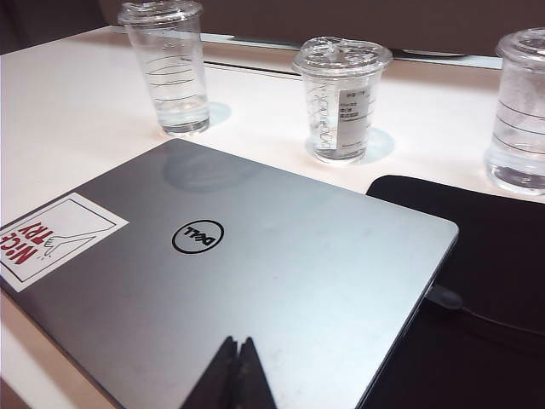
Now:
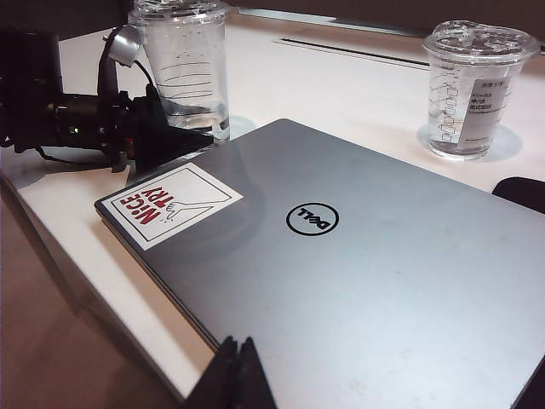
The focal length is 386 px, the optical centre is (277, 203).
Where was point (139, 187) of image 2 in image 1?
[16, 225]
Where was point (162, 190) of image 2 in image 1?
[41, 225]
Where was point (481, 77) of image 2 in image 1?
[344, 89]
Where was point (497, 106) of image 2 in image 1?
[364, 113]
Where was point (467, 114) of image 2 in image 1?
[339, 123]
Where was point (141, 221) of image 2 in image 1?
[16, 262]
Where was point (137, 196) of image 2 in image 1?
[13, 235]
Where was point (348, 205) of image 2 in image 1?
[233, 217]
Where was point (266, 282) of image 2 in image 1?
[147, 307]
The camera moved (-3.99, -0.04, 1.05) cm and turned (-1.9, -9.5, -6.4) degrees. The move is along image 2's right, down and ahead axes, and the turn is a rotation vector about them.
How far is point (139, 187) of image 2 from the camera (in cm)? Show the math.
Same point in image 1: (16, 225)
Lens distortion: small
With the camera's turn undone = (16, 225) rotated by (1.9, 9.5, 6.4) degrees = (100, 188)
Disparity in x = 100 - 139 = -39 px
Pixels from centre = 100 - 277 = -177 px
Depth = (focal length · move right - pixels from centre · move ahead) / disparity = (386 · (-3.99) - (-177) · 1.05) / (-39) = (-1540.14 - (-185.85)) / (-39) = -1354.29 / (-39) = 34.7 cm
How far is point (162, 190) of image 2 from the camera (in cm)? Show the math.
Same point in image 1: (41, 225)
Lens distortion: small
With the camera's turn undone = (41, 225) rotated by (1.9, 9.5, 6.4) degrees = (121, 190)
Disparity in x = 121 - 162 = -41 px
Pixels from centre = 121 - 277 = -156 px
Depth = (focal length · move right - pixels from centre · move ahead) / disparity = (386 · (-3.99) - (-156) · 1.05) / (-41) = (-1540.14 - (-163.8)) / (-41) = -1376.34 / (-41) = 33.6 cm
